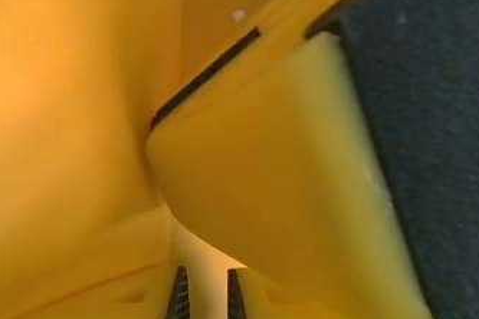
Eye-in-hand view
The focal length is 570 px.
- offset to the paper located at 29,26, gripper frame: Left by 3 cm, then up by 4 cm, then forward by 1 cm
